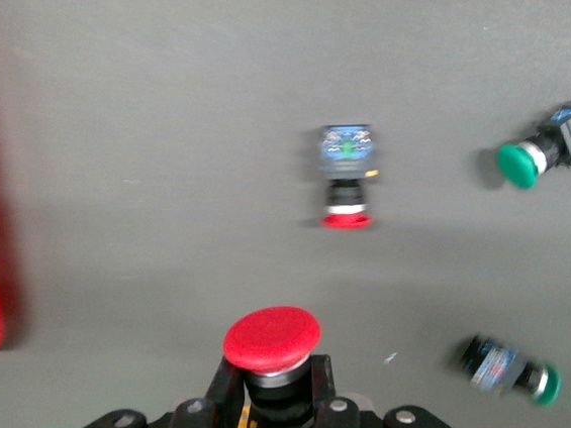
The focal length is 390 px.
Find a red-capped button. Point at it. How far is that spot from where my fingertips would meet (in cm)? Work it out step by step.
Where the fingertips would meet: at (277, 394), depth ≈ 16.4 cm
Red-capped button: at (271, 339), depth ≈ 14.4 cm
Forward = object depth - fingertip depth = 14.4 - 16.4 = -2.0 cm
Right of the fingertips ≈ -0.1 cm
Down from the fingertips ≈ -2.8 cm
Straight-line distance = √(forward² + right² + down²) = √((-2.0)² + (-0.1)² + (-2.8)²) = 3.4 cm
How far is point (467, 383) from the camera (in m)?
0.386
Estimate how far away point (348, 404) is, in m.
0.118
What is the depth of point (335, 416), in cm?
11.2
